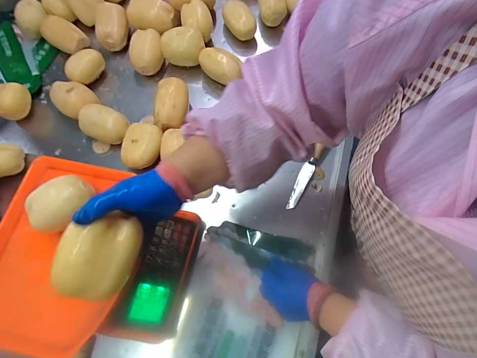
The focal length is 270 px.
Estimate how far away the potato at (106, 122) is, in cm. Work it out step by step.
Edge pixels: (78, 113), (125, 133)
True size ≈ 11.1 cm
Size in the image = √((125 - 78)² + (133 - 113)²) = 51 px
Distance from the camera = focal length × true size / size in the image = 270 × 11.1 / 51 = 58.8 cm
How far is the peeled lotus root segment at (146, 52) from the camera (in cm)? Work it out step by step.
Edge pixels: (149, 28), (149, 76)
True size ≈ 11.5 cm
Size in the image = 76 - 28 = 48 px
Distance from the camera = focal length × true size / size in the image = 270 × 11.5 / 48 = 64.7 cm
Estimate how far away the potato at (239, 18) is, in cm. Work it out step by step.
Edge pixels: (227, 1), (251, 40)
True size ≈ 11.7 cm
Size in the image = √((251 - 227)² + (40 - 1)²) = 46 px
Distance from the camera = focal length × true size / size in the image = 270 × 11.7 / 46 = 68.7 cm
